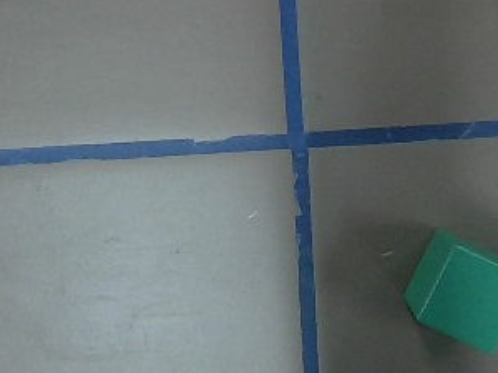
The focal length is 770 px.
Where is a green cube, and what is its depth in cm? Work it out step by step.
Location: (465, 294)
Endpoints: (445, 333), (485, 252)
Size in pixels = sqrt((485 - 445)**2 + (333 - 252)**2) = 90 px
Actual size ~ 5.2 cm
Distance from the camera = focal length * actual size / size in pixels = 770 * 5.2 / 90 = 44.5 cm
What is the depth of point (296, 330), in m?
0.486
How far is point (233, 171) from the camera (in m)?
0.471
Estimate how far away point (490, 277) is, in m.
0.431
